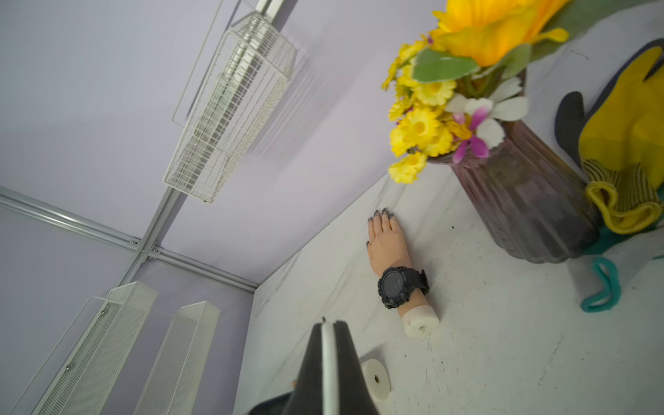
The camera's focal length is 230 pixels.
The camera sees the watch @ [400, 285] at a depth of 34.0 cm.
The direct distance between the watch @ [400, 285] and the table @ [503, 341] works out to 12.7 cm.
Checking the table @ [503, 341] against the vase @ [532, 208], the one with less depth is the vase.
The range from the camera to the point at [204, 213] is 69.2 cm.
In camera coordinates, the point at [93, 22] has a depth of 38.8 cm.
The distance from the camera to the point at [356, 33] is 41.9 cm.
